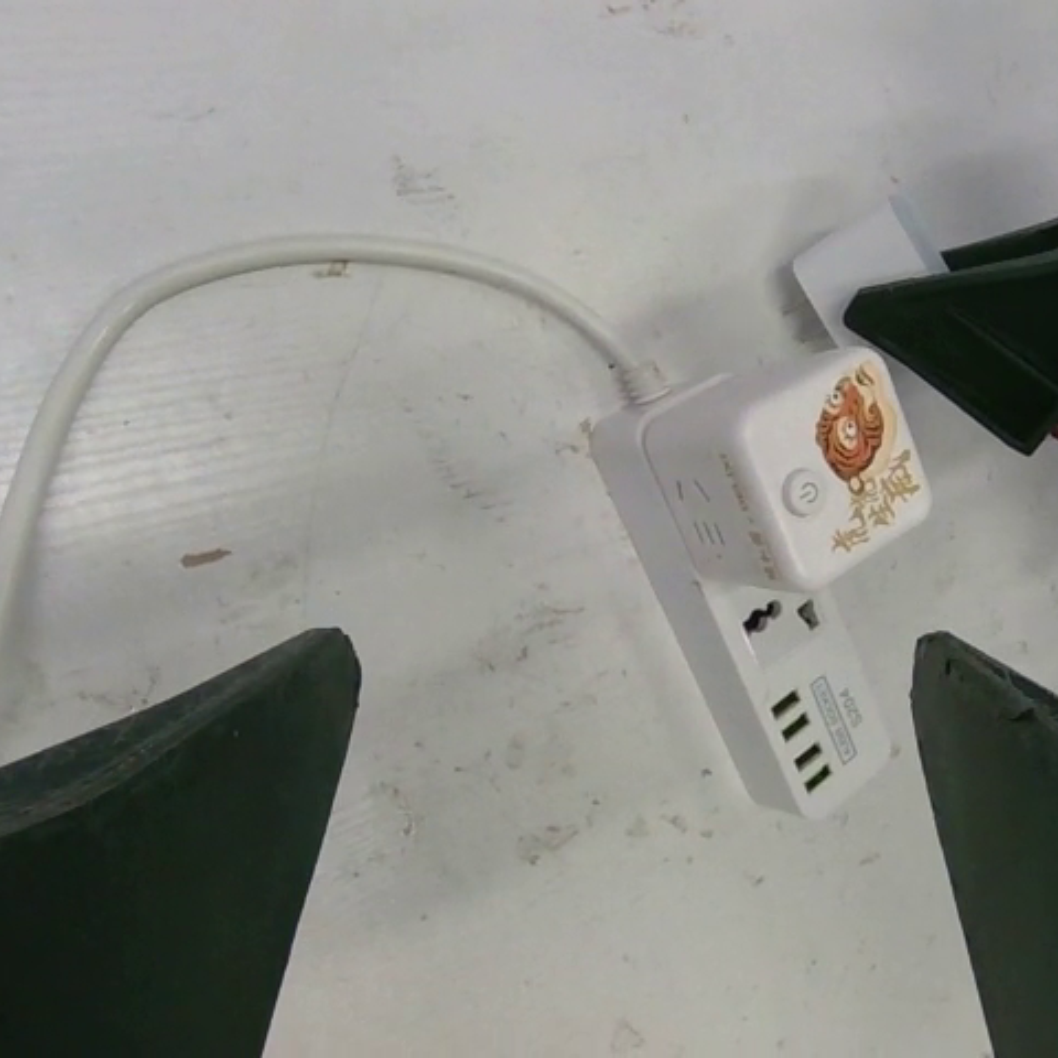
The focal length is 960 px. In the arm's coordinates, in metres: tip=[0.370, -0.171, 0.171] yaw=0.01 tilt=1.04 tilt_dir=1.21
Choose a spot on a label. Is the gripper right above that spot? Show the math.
Label: pixel (840, 710)
Going straight down, the gripper lands at: (364, 614)
Offset right in the image ~ 0.162 m
Offset up in the image ~ -0.035 m
Image right, in the arm's axes = (cos(yaw), sin(yaw)) = (cos(0.01), sin(0.01)) = (1.000, 0.010)
Image up, in the arm's axes = (-sin(yaw), cos(yaw)) = (-0.010, 1.000)
Move = offset right * image right + offset up * image up = 0.162 * (1.000, 0.010) + (-0.035) * (-0.010, 1.000) = (0.162, -0.033) m
Goal = tip + move = (0.370, -0.171) + (0.162, -0.033) = (0.532, -0.204) m
Distance to move = sqrt(0.162**2 + (-0.033)**2) = 0.165 m
Lined up (within 0.02 m)? 0.165 >= 0.02, so no
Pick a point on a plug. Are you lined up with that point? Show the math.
Plug: pixel (748, 538)
Going straight down, the gripper lands at: (364, 614)
Offset right in the image ~ 0.087 m
Offset up in the image ~ 0.023 m
Image right, in the arm's axes = (cos(yaw), sin(yaw)) = (cos(0.01), sin(0.01)) = (1.000, 0.010)
Image up, in the arm's axes = (-sin(yaw), cos(yaw)) = (-0.010, 1.000)
Move = offset right * image right + offset up * image up = 0.087 * (1.000, 0.010) + 0.023 * (-0.010, 1.000) = (0.087, 0.024) m
Goal = tip + move = (0.370, -0.171) + (0.087, 0.024) = (0.457, -0.147) m
Distance to move = sqrt(0.087**2 + 0.024**2) = 0.090 m
Lined up (within 0.02 m)? 0.090 >= 0.02, so no
